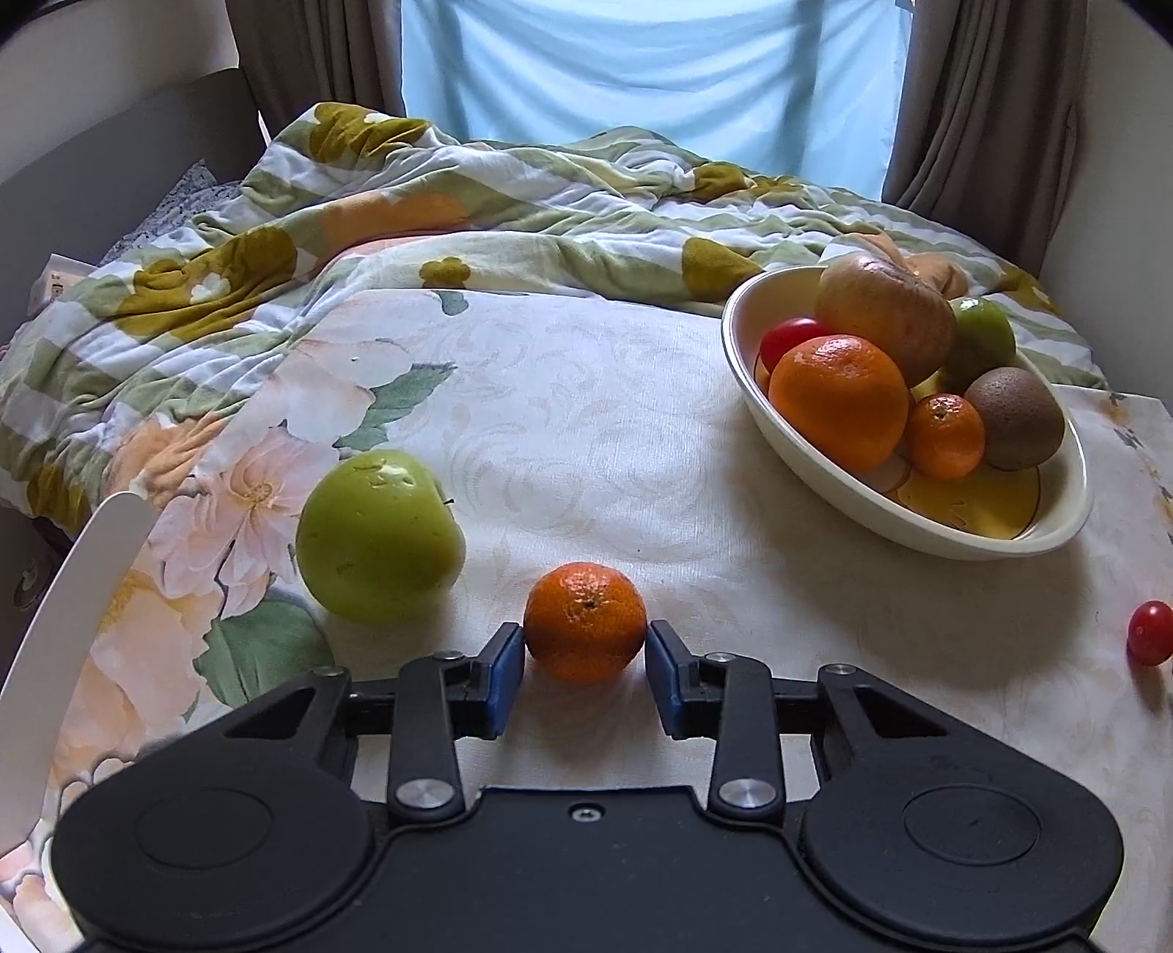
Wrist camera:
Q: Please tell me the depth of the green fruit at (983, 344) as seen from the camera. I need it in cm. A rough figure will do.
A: About 21cm
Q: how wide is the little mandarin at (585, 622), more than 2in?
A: Nope
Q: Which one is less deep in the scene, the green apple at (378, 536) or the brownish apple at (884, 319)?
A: The green apple
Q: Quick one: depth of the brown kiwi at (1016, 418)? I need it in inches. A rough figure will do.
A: About 7in
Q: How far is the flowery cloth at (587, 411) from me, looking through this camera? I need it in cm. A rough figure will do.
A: About 23cm
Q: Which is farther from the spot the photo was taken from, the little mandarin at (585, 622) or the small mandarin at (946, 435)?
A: The small mandarin
